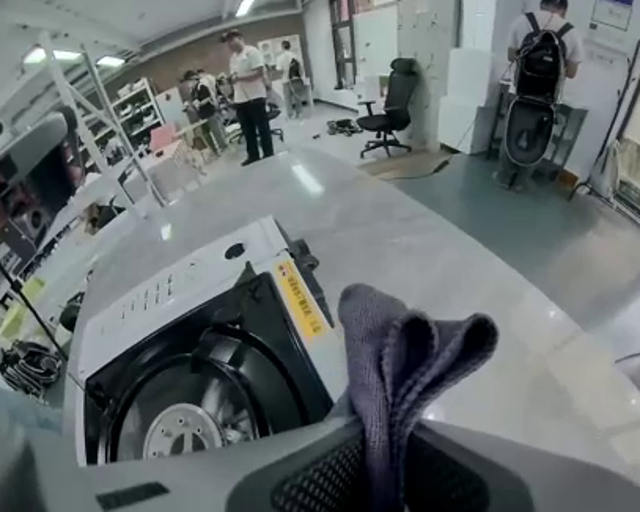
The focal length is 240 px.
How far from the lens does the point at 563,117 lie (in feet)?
3.572

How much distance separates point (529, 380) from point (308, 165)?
56.0 cm

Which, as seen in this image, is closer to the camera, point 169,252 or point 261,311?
point 261,311

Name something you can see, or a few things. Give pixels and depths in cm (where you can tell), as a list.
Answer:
- stove (183,373): 15.3 cm
- cloth (398,355)

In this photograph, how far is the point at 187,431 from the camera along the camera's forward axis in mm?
129

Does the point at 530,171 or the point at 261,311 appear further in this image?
the point at 530,171

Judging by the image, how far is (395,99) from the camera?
2499 mm

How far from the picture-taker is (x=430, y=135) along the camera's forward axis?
2445 mm

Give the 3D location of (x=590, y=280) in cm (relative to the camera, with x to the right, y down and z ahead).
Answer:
(149.7, 5.8, 80.4)

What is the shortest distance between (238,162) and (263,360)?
13.179ft

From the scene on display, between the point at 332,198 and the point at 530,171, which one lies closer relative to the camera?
the point at 332,198

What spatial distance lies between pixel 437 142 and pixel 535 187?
1215 millimetres

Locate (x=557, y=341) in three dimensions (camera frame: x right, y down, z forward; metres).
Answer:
(0.238, 0.080, 0.155)

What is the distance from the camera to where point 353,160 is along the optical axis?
2.884 m

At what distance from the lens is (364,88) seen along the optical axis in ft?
11.501

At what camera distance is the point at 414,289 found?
24.7cm

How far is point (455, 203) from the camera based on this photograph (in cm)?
151.1

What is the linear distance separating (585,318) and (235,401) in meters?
1.467
